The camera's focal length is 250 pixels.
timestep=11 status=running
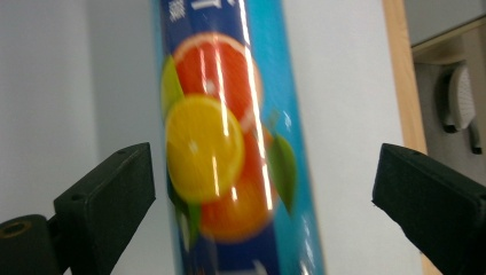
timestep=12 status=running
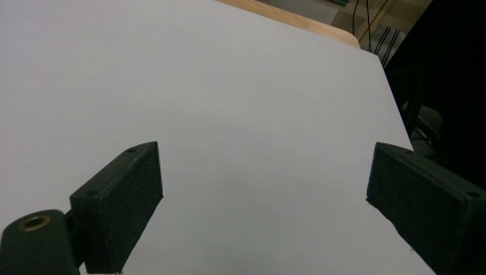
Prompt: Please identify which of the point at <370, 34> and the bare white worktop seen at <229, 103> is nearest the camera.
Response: The bare white worktop seen at <229, 103>

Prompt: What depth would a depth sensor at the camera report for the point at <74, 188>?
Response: 0.143 meters

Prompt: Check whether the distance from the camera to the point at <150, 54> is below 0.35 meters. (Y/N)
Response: Y

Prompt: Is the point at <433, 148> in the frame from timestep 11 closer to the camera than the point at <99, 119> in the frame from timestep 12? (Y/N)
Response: N

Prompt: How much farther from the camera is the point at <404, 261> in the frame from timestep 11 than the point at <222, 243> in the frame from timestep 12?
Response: 0.198 meters

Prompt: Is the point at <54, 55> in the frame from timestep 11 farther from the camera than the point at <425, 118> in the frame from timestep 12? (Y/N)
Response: N

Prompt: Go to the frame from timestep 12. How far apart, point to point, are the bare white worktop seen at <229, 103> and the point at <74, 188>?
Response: 0.128 meters

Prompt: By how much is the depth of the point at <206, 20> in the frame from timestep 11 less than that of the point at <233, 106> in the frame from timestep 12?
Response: 0.122 meters

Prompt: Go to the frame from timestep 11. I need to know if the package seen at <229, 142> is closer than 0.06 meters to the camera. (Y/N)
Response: N

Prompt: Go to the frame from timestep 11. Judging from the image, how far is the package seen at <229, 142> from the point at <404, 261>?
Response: 0.372 meters

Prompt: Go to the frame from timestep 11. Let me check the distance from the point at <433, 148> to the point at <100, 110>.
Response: 1.693 meters

